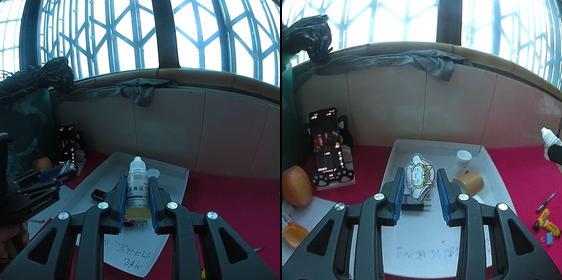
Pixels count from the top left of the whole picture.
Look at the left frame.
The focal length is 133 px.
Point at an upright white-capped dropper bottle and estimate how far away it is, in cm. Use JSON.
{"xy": [137, 185], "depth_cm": 10.6}
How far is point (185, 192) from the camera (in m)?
0.333
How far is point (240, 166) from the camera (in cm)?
31.9
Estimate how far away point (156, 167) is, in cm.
40.0
